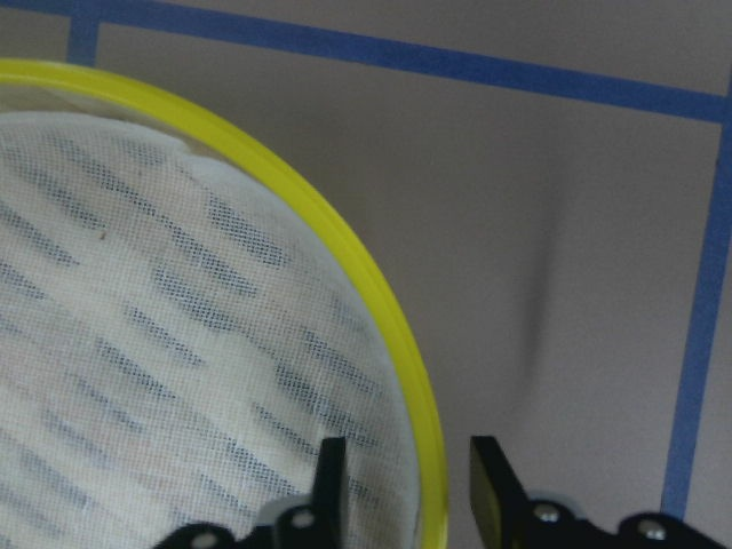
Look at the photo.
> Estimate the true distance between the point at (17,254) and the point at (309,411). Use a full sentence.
The segment joining the point at (17,254) and the point at (309,411) has a length of 10.2 centimetres.
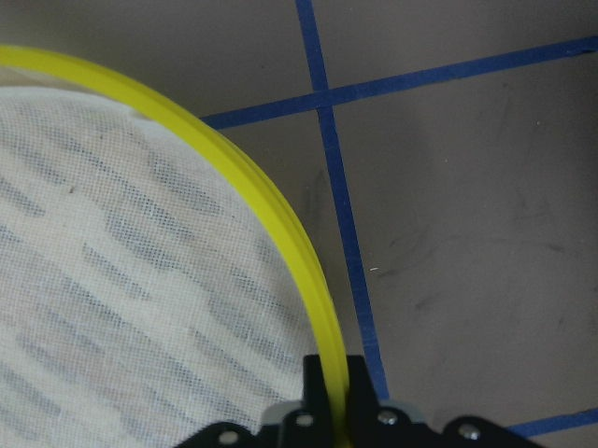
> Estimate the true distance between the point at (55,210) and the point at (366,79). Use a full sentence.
The segment joining the point at (55,210) and the point at (366,79) has a length of 19.4 centimetres.
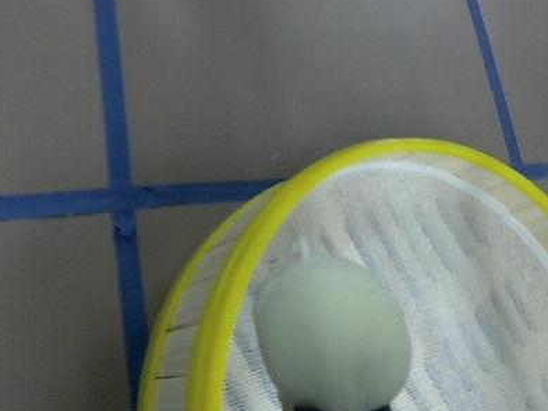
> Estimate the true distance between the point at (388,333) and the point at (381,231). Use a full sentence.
The segment joining the point at (388,333) and the point at (381,231) has a length of 13.8 centimetres.
